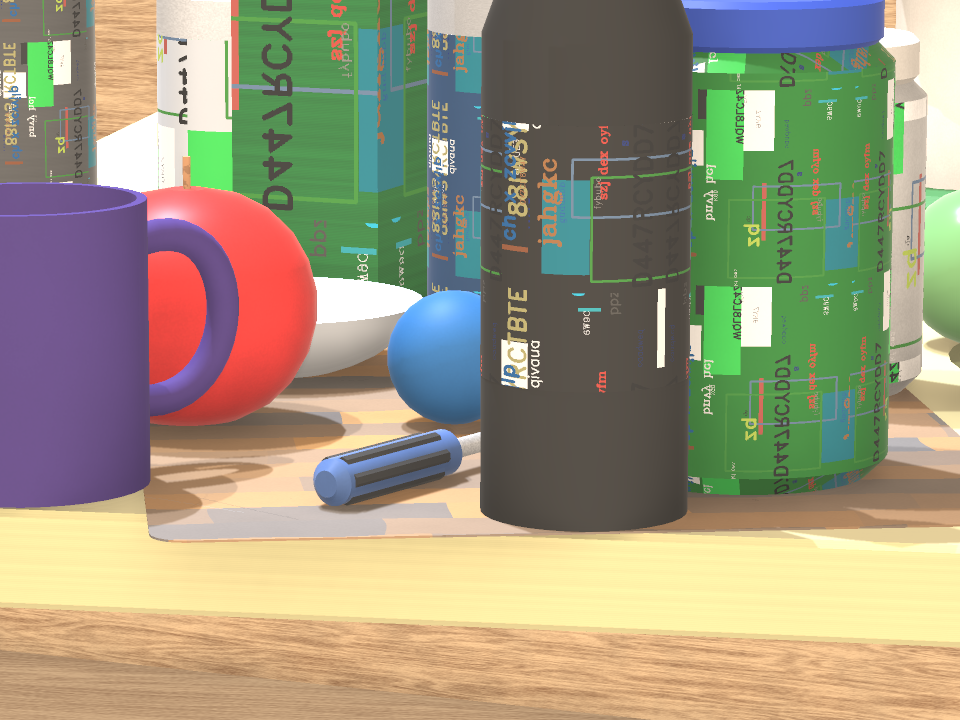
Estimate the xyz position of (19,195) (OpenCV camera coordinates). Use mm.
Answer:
(-139, -50, 1237)

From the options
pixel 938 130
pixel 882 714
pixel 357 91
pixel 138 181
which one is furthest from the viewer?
pixel 882 714

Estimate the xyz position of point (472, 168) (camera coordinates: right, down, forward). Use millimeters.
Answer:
(-2, -63, 1348)

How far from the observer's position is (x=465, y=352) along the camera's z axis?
1286 millimetres

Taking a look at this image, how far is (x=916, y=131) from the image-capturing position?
134.3cm

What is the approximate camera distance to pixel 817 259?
118.9 centimetres

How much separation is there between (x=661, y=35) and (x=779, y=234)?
8.0cm

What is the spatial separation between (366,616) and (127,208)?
0.452 ft

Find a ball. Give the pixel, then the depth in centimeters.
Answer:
[439, 357], 128.6 centimeters

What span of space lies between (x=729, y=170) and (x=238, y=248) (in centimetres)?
17.4

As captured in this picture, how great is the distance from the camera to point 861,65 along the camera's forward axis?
118.9cm

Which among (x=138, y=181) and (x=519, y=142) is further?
(x=138, y=181)

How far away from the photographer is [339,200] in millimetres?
1515

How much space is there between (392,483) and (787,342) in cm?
12.2

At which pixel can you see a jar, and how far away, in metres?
(789, 244), 1.185 metres

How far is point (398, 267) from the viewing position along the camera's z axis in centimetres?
153.1

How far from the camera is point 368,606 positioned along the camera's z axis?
1170 millimetres

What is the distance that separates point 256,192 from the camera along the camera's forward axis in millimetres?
1527

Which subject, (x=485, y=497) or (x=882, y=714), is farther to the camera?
(x=882, y=714)
